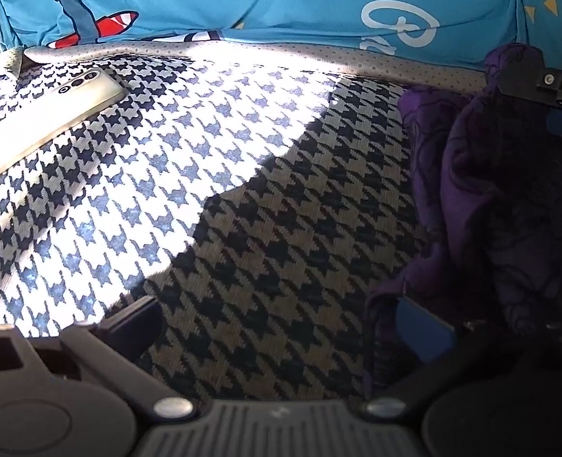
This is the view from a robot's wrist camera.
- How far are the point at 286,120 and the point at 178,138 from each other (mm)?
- 83 millimetres
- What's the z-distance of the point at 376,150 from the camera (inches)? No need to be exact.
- 10 inches
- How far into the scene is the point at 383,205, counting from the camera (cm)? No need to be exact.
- 22 centimetres
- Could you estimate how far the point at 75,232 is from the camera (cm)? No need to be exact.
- 21 centimetres
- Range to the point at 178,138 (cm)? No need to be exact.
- 25 centimetres
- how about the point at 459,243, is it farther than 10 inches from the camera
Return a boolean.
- False
